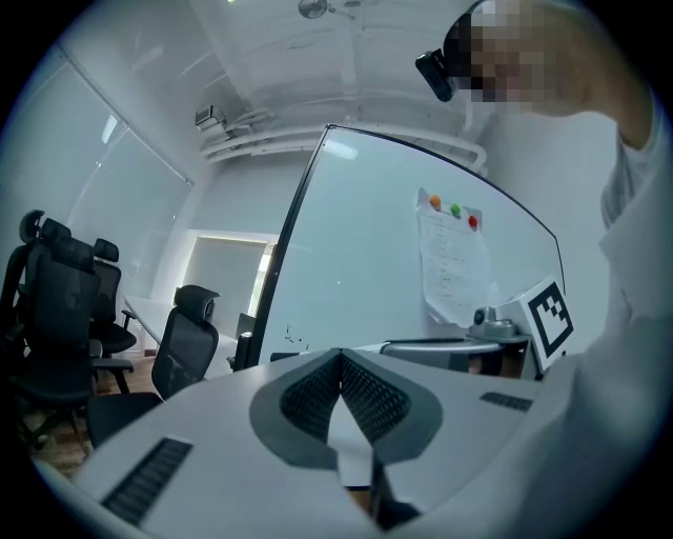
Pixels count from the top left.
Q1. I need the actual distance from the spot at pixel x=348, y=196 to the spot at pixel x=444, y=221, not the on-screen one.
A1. roughly 216 mm

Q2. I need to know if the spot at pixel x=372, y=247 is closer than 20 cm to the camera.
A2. no

